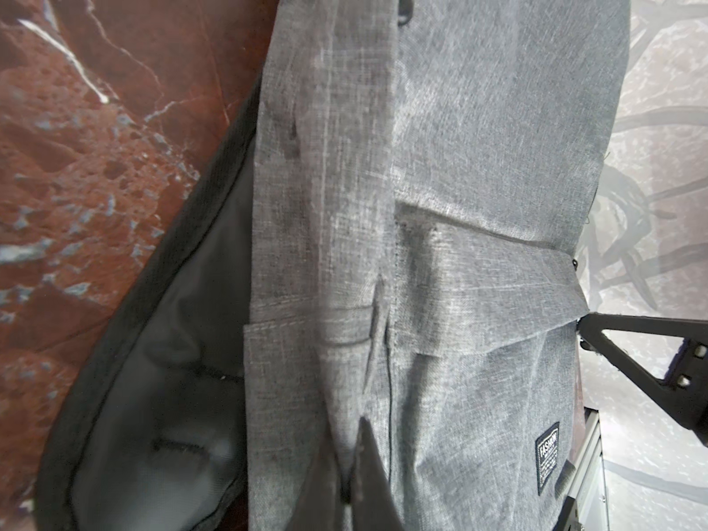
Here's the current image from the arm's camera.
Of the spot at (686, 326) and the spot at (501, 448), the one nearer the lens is the spot at (501, 448).
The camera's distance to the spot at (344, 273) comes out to 3 in.
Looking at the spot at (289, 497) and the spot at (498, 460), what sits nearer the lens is the spot at (289, 497).
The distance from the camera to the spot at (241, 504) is 5 in.
